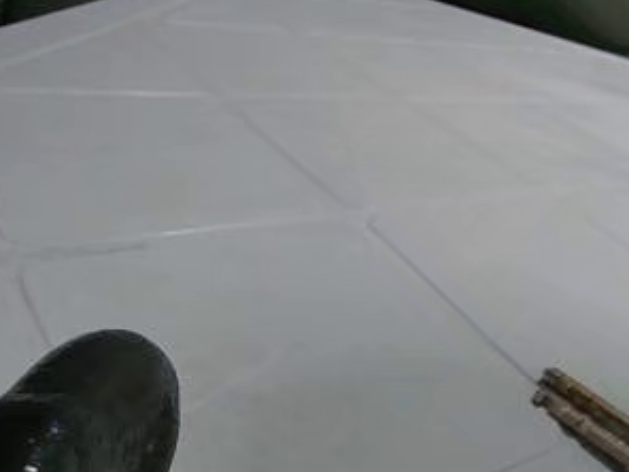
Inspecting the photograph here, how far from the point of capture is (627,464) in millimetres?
194

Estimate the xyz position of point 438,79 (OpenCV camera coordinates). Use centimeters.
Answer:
(7.6, -9.3, 52.3)

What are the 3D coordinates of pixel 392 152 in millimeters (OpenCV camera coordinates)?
(34, -35, 373)

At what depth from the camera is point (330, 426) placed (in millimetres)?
189

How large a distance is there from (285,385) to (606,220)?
214 millimetres

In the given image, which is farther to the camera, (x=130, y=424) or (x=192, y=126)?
(x=192, y=126)

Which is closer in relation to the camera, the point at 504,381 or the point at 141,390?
the point at 141,390

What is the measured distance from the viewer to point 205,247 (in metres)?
0.251

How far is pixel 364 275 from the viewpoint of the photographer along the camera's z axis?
25.9 cm

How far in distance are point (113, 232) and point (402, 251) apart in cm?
9.2

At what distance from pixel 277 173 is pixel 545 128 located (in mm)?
216

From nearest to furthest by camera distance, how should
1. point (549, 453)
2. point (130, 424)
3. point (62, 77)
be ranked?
point (130, 424)
point (549, 453)
point (62, 77)

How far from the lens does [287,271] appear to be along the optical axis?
251mm

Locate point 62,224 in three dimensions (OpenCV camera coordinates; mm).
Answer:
(-68, -3, 245)

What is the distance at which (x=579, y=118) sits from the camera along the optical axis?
1.712 ft

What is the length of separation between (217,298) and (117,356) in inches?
5.23

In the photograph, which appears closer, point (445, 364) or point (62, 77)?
point (445, 364)

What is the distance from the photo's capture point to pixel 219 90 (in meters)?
0.394

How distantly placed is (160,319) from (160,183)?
8.3 centimetres

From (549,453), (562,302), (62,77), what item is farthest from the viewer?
(62,77)

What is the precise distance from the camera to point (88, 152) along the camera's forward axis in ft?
0.971

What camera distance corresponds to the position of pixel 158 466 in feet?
0.315

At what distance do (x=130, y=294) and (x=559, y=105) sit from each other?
1.277 ft
